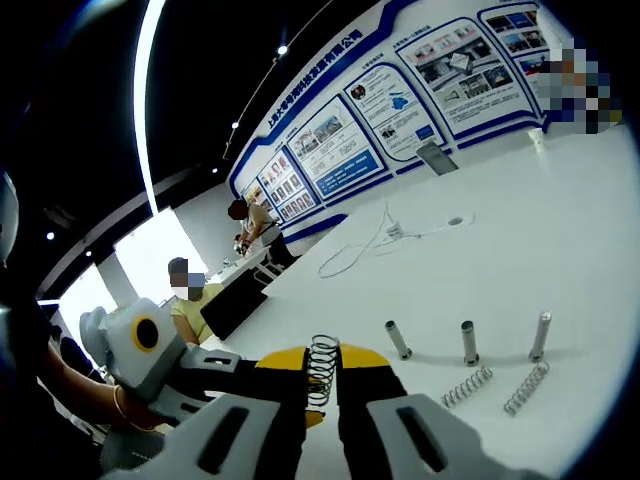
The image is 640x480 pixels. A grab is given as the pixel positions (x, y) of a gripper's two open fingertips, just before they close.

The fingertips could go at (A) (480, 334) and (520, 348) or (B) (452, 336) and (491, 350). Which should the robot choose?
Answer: B

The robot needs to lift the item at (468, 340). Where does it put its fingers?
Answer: [[452, 340], [489, 347]]

